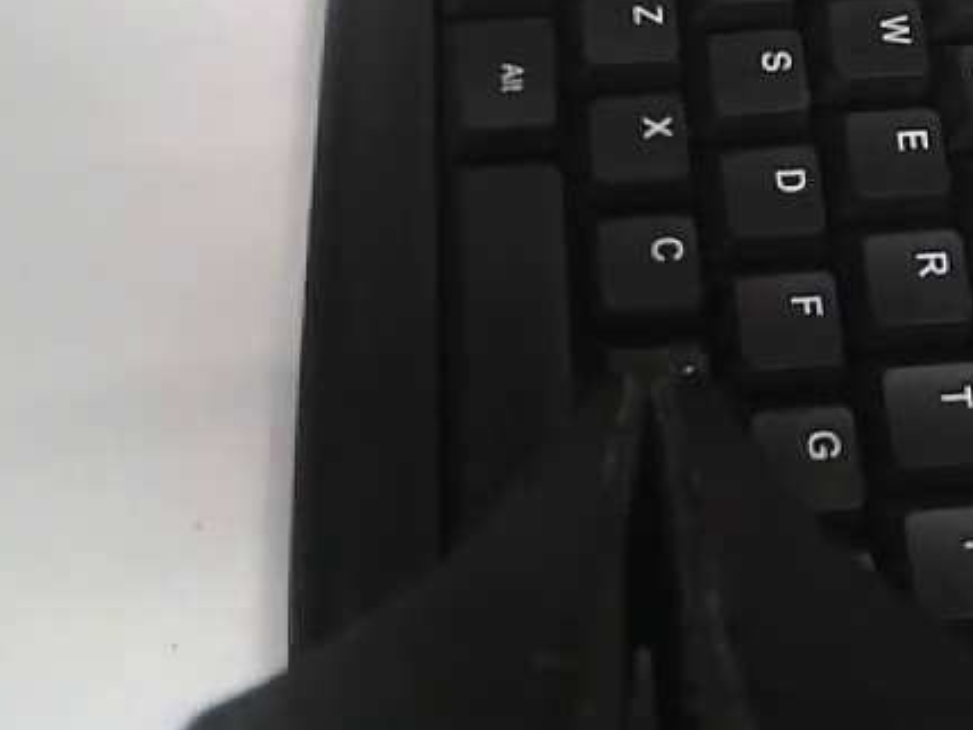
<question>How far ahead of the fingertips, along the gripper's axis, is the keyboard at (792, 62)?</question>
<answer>6.6cm</answer>
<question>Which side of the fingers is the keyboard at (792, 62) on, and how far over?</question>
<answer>2.4cm to the right</answer>
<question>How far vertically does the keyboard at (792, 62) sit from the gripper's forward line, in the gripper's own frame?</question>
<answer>3.4cm up</answer>
